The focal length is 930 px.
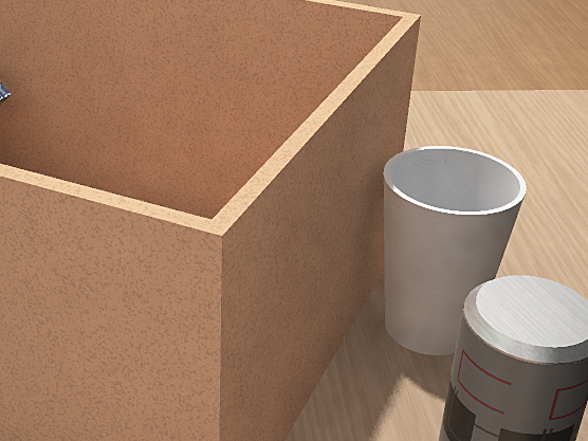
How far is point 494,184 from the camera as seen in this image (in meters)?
0.534

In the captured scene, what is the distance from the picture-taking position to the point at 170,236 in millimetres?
333

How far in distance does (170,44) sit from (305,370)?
0.238 m

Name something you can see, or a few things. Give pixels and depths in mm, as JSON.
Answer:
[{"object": "can", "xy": [512, 410], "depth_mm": 352}, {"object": "cup", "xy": [442, 240], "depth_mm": 489}]

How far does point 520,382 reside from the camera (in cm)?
34.4

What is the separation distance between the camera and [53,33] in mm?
625

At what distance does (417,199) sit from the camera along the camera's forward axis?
55.0 centimetres

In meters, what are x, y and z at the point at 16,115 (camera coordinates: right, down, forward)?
(-0.205, -0.077, 0.674)

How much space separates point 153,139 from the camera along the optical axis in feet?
2.086

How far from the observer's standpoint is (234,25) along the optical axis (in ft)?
1.872

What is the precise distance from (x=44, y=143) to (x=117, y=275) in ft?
1.157

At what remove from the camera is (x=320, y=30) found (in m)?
0.550

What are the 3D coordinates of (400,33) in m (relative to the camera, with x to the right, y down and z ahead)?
(0.057, -0.101, 0.504)

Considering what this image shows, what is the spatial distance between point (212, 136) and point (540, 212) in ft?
0.821
